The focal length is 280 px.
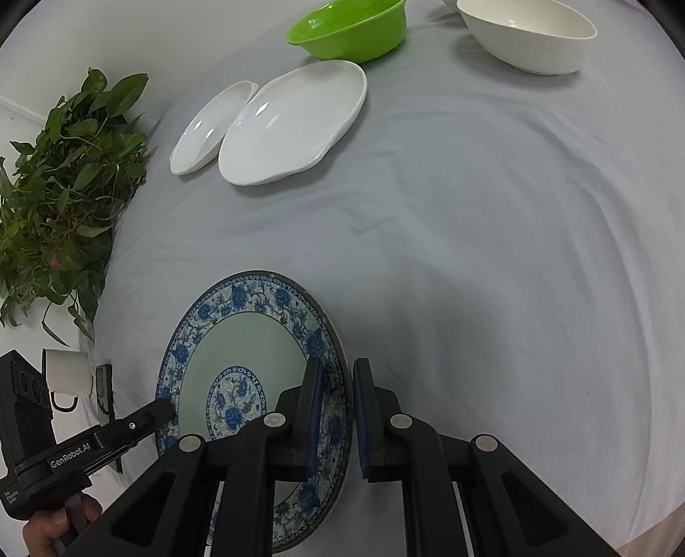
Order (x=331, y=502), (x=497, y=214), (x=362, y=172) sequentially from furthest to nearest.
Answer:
(x=362, y=172)
(x=497, y=214)
(x=331, y=502)

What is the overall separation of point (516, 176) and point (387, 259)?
3.13 inches

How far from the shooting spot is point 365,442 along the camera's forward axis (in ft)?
0.218

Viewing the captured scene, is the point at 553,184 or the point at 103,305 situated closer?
the point at 553,184

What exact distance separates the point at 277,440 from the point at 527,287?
4.24 inches

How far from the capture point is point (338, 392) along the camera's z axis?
0.349 ft

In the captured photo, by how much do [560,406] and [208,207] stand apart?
276 millimetres

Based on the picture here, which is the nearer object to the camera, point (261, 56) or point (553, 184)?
point (553, 184)

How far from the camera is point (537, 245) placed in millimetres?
100

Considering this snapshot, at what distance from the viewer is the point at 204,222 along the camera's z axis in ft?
0.723

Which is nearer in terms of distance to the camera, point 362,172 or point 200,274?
point 362,172

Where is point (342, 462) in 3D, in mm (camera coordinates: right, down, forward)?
(0, 72, 93)

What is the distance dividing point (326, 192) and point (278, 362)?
102 mm

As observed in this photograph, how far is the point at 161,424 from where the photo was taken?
147mm

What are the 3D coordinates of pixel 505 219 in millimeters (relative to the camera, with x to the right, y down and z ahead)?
(74, -28, 111)

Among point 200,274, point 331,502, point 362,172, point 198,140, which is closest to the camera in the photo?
point 331,502

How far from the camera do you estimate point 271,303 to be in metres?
0.137

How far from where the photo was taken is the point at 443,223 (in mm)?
126

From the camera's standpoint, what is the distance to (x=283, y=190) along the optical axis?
0.184m

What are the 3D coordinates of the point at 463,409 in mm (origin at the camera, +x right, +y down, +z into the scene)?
(49, 51, 96)

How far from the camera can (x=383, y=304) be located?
5.02 inches

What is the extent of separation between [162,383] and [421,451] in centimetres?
18.2

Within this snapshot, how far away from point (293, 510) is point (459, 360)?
10.0 centimetres
